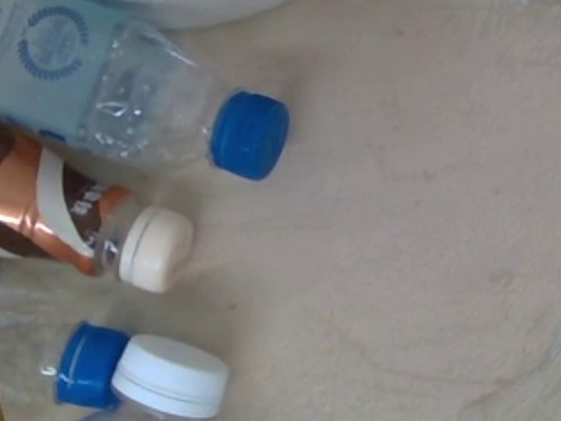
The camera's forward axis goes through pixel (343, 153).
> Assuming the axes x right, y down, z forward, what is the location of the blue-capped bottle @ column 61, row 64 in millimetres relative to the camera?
[-105, -33, 258]
